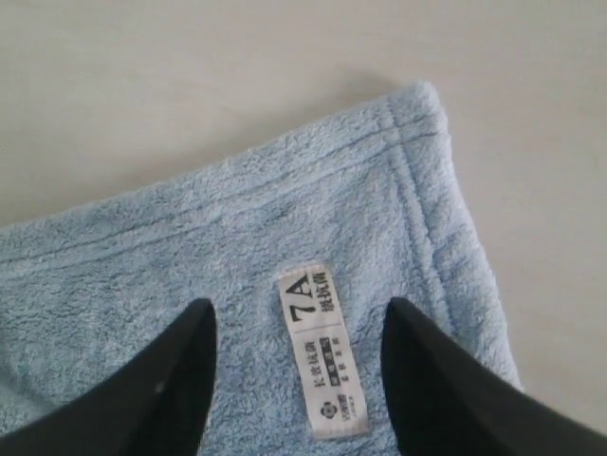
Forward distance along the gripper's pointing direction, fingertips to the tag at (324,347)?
3.0 centimeters
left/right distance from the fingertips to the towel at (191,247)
left: 4.0 centimeters
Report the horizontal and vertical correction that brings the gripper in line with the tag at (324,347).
right: 0.8 centimeters, down: 2.7 centimeters
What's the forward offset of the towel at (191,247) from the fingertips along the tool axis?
5.8 centimeters
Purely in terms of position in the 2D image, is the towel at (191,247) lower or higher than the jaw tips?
higher
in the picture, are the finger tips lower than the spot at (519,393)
no
